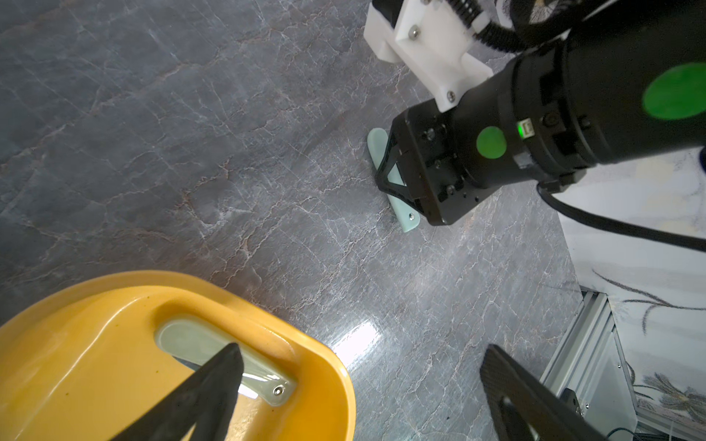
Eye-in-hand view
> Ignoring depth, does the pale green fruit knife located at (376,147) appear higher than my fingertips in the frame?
yes
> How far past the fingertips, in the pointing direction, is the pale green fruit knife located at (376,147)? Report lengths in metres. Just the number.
0.174
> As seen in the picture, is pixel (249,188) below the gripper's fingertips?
no
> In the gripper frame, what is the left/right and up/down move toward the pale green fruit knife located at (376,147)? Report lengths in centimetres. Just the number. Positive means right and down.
[1.8, -3.8]
